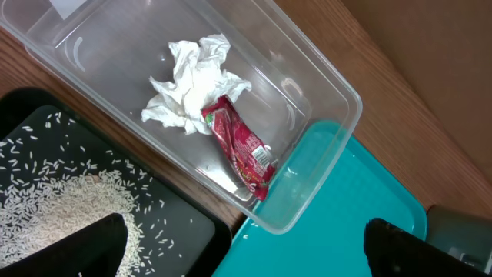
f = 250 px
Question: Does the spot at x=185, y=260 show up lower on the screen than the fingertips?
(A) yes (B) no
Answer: (A) yes

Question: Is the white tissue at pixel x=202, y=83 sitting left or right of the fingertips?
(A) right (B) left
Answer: (B) left

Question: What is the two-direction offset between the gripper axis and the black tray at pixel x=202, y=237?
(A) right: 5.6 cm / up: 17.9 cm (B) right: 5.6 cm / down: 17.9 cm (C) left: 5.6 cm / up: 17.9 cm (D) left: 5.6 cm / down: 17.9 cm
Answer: (D) left: 5.6 cm / down: 17.9 cm

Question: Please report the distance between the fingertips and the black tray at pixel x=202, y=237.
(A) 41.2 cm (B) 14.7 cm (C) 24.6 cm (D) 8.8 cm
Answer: (C) 24.6 cm

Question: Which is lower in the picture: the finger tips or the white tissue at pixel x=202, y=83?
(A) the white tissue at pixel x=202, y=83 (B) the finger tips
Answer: (B) the finger tips

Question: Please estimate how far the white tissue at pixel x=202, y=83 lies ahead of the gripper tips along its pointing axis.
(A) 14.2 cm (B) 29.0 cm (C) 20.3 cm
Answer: (C) 20.3 cm

